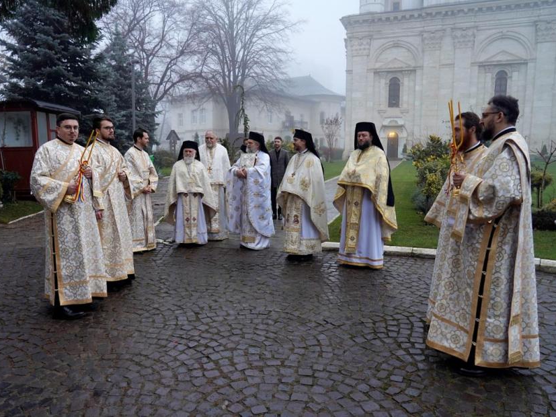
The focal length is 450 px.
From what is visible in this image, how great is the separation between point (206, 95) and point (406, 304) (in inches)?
1562

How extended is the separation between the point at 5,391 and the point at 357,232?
4.86 m

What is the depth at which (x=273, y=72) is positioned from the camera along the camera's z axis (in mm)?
38186

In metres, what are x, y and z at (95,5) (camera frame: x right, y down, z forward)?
(-2.77, -3.08, 6.83)

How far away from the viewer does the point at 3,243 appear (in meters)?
8.50

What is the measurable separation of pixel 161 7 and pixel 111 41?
946cm

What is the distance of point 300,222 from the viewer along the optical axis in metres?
7.28

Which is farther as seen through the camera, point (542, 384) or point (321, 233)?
point (321, 233)

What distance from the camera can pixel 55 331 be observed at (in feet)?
14.6

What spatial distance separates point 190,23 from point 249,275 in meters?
33.0

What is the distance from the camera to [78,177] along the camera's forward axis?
4.75 metres

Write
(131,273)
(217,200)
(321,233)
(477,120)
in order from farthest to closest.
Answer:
(217,200), (321,233), (131,273), (477,120)

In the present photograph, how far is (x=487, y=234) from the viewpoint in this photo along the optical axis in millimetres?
3583

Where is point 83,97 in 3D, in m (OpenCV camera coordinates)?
(-7.21, -4.13, 16.67)

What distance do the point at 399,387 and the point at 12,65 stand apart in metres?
17.9

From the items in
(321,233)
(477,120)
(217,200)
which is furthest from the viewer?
(217,200)

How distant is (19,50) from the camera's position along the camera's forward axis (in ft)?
52.8

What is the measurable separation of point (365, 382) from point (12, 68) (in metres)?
17.6

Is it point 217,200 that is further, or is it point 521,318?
point 217,200

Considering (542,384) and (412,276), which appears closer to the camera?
(542,384)

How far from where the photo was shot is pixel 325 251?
799cm

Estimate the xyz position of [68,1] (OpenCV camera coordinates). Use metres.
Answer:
(-3.10, -3.07, 6.65)

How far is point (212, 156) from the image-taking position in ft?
30.5
